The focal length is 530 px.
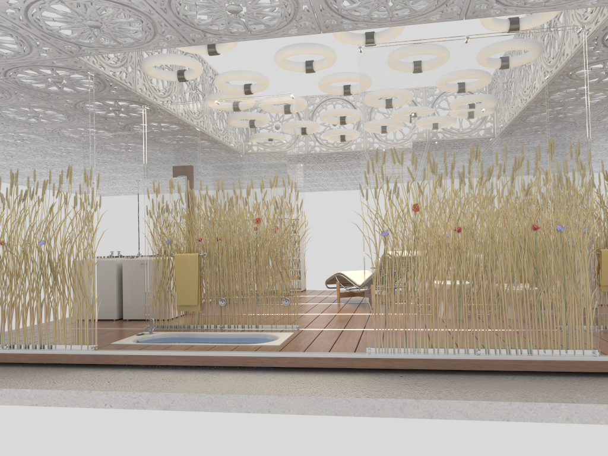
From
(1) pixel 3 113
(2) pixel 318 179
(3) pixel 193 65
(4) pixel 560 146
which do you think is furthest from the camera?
(2) pixel 318 179

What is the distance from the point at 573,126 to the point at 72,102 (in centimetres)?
439

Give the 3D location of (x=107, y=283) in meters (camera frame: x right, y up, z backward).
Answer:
(-2.59, -0.73, -6.92)

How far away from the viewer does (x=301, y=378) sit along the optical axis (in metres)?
4.30

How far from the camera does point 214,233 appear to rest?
235 inches

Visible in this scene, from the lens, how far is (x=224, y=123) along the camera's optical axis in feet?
19.6

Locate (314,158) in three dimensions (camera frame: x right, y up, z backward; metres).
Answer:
(0.22, 1.50, -11.39)

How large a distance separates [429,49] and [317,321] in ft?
11.2

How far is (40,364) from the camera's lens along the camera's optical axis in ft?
16.7

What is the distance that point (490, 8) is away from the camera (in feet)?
14.0

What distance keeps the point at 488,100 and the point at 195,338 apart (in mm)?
3712

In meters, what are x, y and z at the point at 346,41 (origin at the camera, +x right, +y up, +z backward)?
(0.44, 1.91, -5.40)

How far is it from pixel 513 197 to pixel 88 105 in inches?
152

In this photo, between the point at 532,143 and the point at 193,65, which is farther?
the point at 193,65

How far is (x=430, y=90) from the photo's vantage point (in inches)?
171

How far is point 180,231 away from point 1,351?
212 cm

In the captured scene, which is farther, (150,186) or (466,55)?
(150,186)

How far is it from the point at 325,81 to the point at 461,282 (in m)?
3.58

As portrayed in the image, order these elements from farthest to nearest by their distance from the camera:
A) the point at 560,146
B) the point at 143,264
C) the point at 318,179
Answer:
the point at 318,179
the point at 143,264
the point at 560,146

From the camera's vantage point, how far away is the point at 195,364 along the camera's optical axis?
15.3ft

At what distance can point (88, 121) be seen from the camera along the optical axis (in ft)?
16.1

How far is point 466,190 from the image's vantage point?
428cm

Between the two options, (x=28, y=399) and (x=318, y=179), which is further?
(x=318, y=179)
